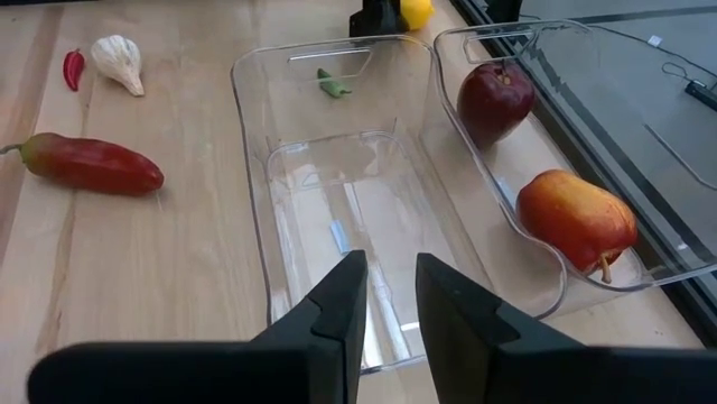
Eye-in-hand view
Operator: Would a rule saying the gripper must be to the right of the red apple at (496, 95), in the camera's view, be satisfied?
Robot: No
Operator: Would the test x < width / 2 evaluate to true for the red apple?
Robot: No
